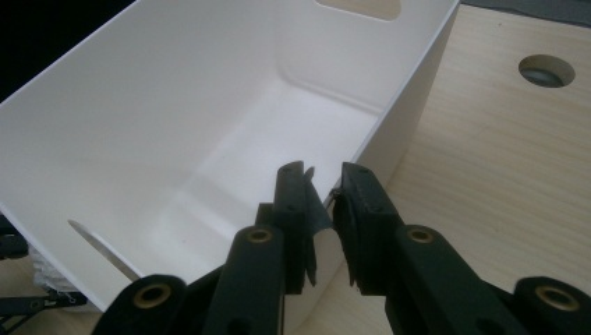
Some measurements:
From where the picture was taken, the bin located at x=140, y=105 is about 22.7 centimetres away.
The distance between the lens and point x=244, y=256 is 6.2 centimetres.
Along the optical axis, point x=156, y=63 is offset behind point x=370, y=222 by 15.1 centimetres.
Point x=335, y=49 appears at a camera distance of 28.8 centimetres.
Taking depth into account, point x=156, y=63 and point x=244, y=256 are 21.0 centimetres apart.
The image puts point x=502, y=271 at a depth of 22.1 centimetres.
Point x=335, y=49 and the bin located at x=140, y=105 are 17.9 centimetres apart.
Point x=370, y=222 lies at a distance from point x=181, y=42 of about 22.2 centimetres.
